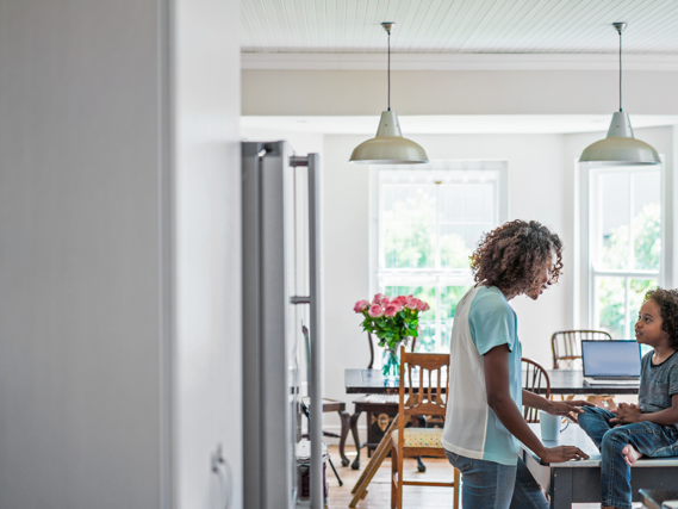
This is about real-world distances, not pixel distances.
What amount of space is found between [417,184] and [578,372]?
206 centimetres

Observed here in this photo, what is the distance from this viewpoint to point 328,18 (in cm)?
324

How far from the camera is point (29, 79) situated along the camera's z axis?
0.86 meters

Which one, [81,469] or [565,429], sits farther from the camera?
[565,429]

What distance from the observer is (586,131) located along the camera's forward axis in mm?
4803

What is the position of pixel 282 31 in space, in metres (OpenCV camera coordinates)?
(-0.33, -1.30, 3.46)

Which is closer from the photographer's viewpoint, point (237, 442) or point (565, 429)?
point (237, 442)

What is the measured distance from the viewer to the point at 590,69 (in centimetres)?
395

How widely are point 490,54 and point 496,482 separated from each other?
3020mm

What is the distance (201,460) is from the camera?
0.96 meters

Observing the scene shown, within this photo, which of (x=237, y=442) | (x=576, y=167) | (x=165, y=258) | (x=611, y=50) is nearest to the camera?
(x=165, y=258)

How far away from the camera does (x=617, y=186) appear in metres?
4.80

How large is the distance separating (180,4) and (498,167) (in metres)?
4.51

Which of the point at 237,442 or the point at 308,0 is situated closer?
the point at 237,442

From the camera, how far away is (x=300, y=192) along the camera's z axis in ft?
15.6

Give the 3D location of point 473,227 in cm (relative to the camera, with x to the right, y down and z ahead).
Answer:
(115, -23, 509)

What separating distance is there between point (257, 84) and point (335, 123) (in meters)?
0.63

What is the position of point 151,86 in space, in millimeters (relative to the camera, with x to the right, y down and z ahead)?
(-264, -237, 839)

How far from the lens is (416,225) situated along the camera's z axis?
5.10 metres

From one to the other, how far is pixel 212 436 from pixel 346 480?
125 inches

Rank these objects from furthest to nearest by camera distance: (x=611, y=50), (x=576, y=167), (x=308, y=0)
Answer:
(x=576, y=167) → (x=611, y=50) → (x=308, y=0)

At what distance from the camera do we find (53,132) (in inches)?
33.7

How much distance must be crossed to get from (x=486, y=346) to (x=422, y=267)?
11.6 ft
